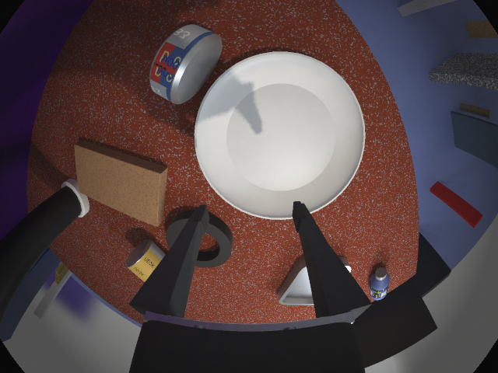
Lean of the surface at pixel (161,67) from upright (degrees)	74
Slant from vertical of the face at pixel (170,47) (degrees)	81
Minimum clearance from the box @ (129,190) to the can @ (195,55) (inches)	3.8
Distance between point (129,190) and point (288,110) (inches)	10.0
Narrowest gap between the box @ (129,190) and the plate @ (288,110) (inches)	2.2
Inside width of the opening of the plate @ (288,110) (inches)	8.4
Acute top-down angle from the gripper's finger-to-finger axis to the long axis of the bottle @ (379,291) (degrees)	66
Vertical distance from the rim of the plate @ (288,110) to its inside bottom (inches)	0.8
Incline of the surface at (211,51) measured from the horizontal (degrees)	90
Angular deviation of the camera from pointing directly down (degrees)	26
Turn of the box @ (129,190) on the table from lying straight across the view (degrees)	18
